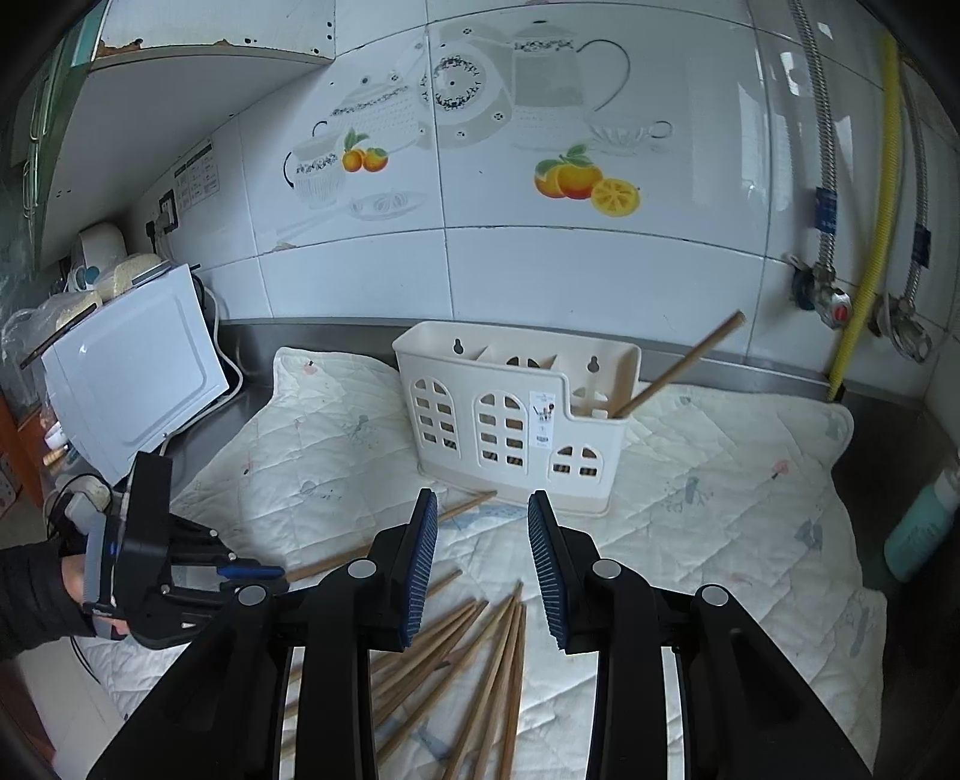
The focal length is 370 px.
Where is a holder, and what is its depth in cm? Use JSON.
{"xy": [515, 413], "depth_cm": 27.5}
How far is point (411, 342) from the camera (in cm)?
32.2
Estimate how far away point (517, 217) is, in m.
0.33
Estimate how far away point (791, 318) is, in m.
0.27
